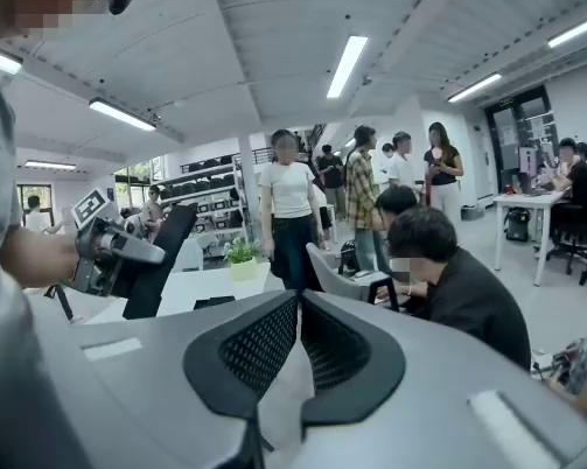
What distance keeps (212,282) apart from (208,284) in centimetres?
2.3

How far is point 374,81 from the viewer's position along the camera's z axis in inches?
80.93

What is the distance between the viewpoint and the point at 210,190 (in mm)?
3358

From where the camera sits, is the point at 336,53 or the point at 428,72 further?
the point at 428,72

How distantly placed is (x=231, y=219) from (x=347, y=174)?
107.04 inches

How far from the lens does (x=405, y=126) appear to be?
3.089m

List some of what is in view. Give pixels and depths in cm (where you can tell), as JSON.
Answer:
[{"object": "floor", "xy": [439, 305]}, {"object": "handset", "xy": [173, 239], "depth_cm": 23.5}]

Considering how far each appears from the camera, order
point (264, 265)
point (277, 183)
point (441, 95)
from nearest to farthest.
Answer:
1. point (264, 265)
2. point (277, 183)
3. point (441, 95)

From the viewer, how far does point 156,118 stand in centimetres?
196.4

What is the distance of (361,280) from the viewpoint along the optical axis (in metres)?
1.124

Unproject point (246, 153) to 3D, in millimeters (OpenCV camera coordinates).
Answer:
(-1083, -1826, 3684)

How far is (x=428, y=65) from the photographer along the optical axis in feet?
5.368

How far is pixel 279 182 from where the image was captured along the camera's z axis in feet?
4.051

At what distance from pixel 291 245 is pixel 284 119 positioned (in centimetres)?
347.7

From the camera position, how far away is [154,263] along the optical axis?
19.8 centimetres

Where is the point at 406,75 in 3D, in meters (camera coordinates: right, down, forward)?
(2.005, -2.713, 1.987)

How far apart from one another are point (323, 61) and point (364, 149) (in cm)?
170.6

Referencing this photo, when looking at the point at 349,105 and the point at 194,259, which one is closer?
the point at 194,259
